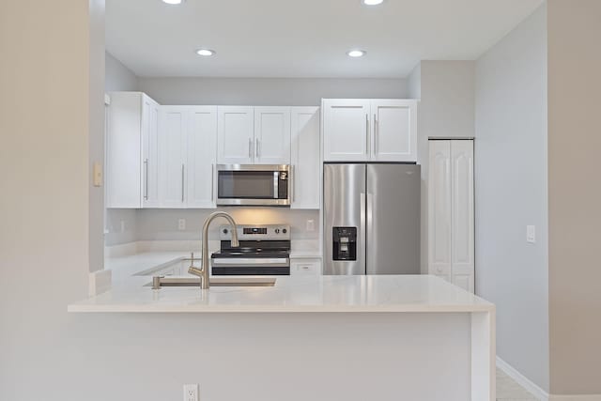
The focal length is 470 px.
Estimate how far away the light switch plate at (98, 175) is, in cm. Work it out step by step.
Edges: (97, 161), (97, 187)
Real span ≈ 11.4 cm
Span in pixels = 187 - 161 = 26 px
Distance = focal length · real span / span in pixels = 470 · 11.4 / 26 = 206.1 cm
